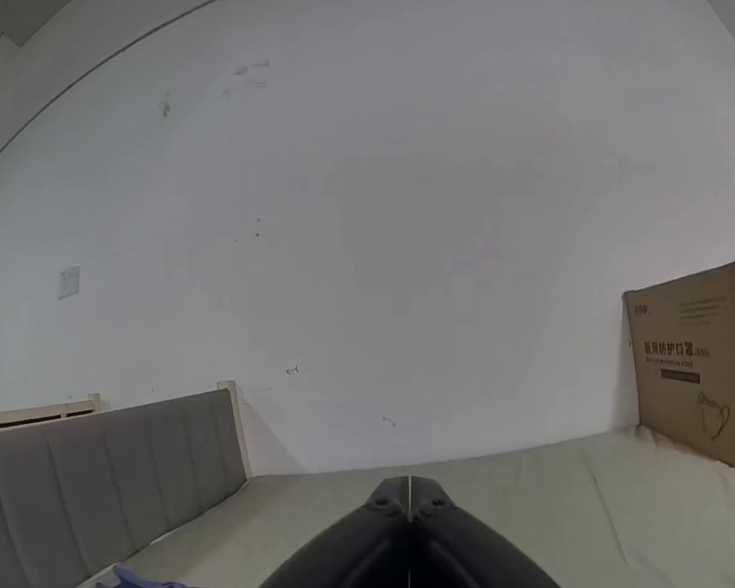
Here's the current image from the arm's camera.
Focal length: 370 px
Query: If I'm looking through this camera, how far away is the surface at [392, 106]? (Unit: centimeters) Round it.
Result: Approximately 139 cm.
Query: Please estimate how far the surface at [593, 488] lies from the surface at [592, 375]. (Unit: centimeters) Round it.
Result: Approximately 54 cm.
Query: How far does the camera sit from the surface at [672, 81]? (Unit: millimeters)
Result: I'd say 1167 mm.
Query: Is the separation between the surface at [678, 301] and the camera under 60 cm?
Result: no
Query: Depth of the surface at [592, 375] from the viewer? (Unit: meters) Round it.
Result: It's roughly 1.11 m from the lens.
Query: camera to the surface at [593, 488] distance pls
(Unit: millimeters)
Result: It's roughly 670 mm from the lens.
